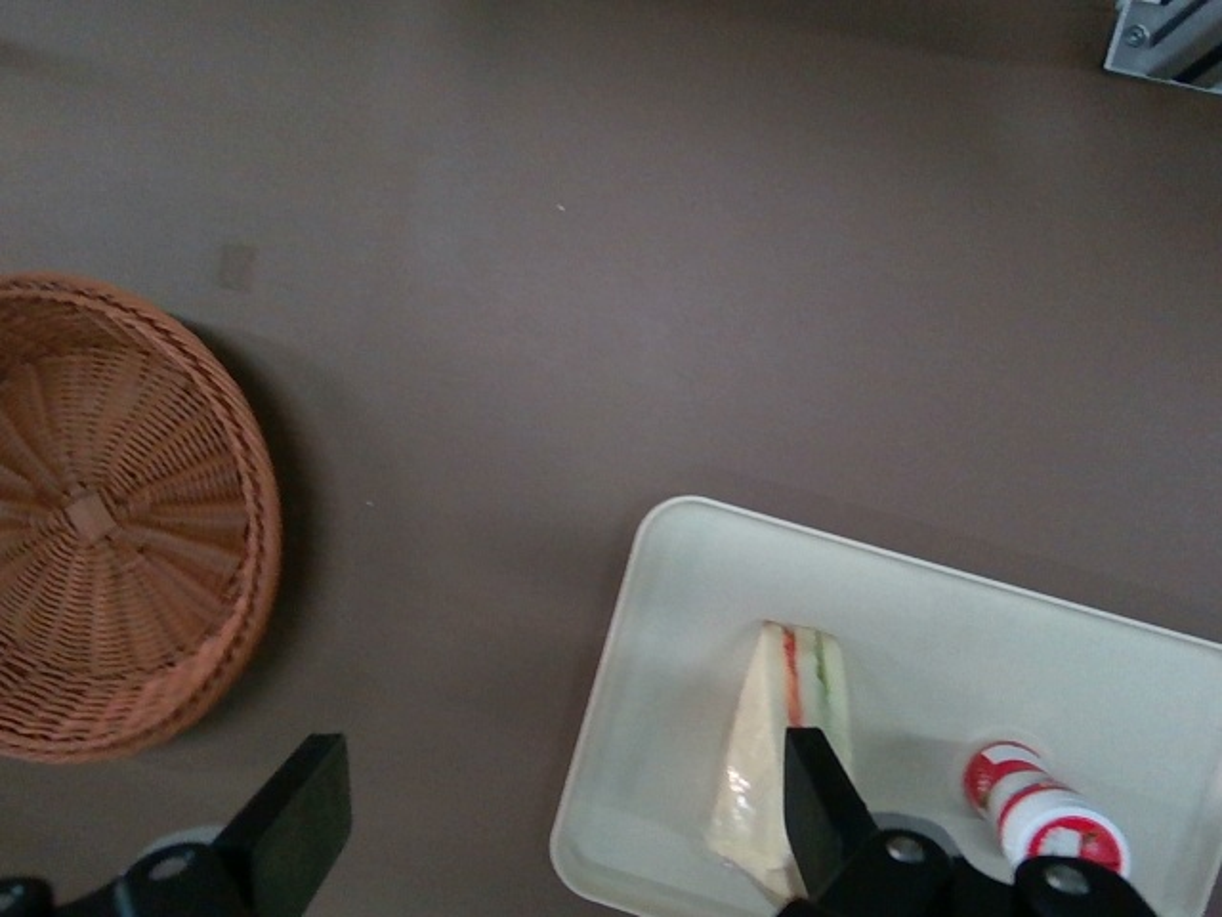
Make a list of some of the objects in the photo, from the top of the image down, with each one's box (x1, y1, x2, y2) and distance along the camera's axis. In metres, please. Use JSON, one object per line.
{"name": "brown wicker basket", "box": [0, 275, 281, 760], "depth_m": 0.481}
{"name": "white plastic tray", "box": [552, 499, 1222, 917], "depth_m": 0.447}
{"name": "wrapped sandwich", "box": [706, 621, 852, 902], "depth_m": 0.416}
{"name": "red and white bottle", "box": [964, 741, 1130, 877], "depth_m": 0.362}

